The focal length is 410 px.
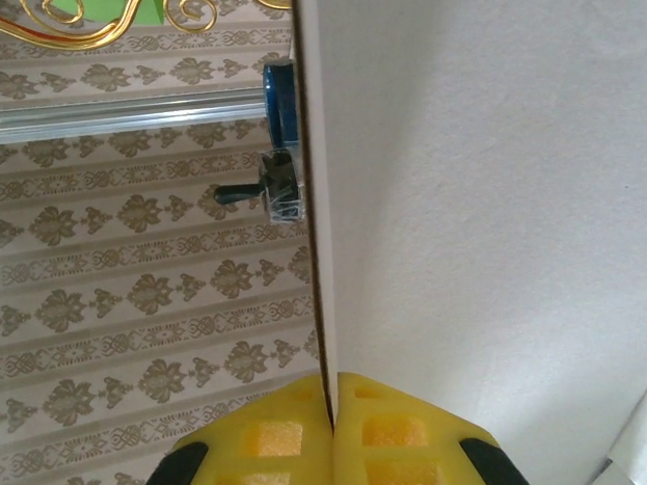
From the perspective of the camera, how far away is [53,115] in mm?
679

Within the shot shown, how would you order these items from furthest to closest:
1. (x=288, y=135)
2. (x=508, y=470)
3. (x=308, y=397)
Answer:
(x=288, y=135) > (x=308, y=397) > (x=508, y=470)

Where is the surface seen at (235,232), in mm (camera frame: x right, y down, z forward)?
(-157, -19, 723)

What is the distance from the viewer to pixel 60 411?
610 millimetres

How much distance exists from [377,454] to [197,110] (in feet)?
2.504

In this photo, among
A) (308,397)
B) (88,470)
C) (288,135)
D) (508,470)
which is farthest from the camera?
(88,470)

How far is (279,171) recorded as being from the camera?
31.8 cm

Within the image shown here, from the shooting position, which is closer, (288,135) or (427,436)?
(427,436)

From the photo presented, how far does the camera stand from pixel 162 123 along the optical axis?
734 mm

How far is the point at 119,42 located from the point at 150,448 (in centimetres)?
60.6

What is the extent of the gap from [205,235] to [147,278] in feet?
0.387

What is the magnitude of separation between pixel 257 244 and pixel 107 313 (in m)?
0.265

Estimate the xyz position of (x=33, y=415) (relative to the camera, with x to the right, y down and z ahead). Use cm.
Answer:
(-43.1, 25.8, 60.3)

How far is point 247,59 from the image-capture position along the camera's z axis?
674 mm

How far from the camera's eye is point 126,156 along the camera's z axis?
718 mm

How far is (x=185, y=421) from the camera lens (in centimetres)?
63.8

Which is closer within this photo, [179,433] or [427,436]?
[427,436]

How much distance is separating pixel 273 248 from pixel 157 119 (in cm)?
31.2

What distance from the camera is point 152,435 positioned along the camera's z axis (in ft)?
2.051

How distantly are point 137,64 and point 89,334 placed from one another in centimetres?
43.2

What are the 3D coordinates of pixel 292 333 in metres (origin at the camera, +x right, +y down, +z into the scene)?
(-0.053, 0.157, 0.700)

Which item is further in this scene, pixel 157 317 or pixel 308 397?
pixel 157 317

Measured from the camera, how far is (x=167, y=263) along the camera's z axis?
27.19 inches
